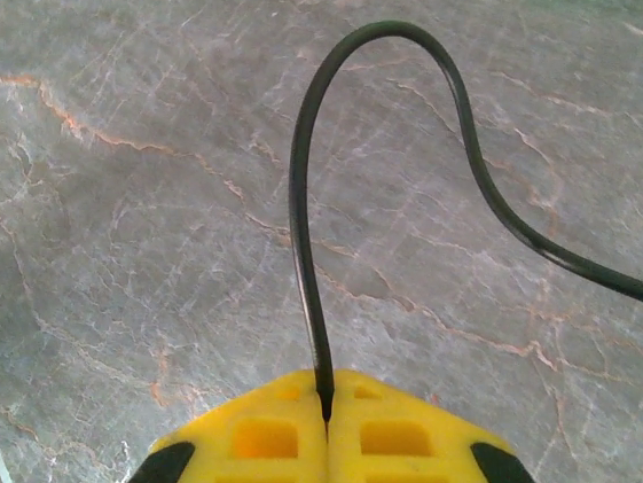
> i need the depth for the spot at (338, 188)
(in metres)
Approximately 0.228m
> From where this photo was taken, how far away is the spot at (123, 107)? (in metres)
Approximately 0.267m
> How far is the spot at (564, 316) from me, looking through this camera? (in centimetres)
Approximately 19.5cm
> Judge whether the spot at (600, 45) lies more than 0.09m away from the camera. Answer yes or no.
Yes
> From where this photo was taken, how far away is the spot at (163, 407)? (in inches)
Approximately 8.8in
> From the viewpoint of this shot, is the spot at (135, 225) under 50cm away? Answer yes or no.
Yes
